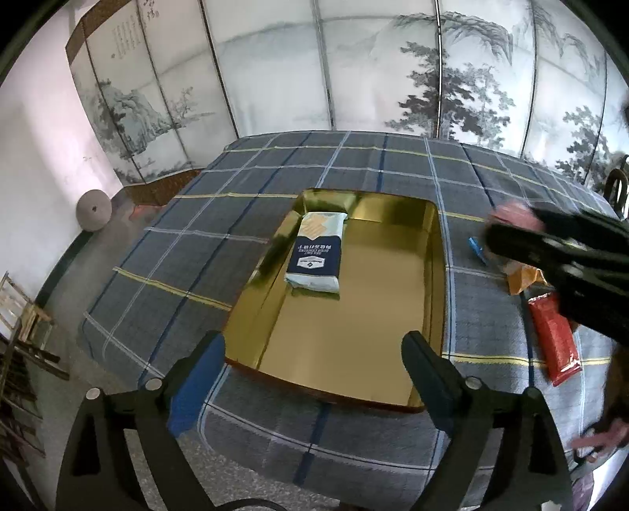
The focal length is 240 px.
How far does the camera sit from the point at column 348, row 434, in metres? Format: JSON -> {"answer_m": 0.165}
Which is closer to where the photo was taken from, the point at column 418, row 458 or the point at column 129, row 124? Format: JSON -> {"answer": "point at column 418, row 458"}
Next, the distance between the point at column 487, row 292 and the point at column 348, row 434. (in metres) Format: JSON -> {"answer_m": 0.212}
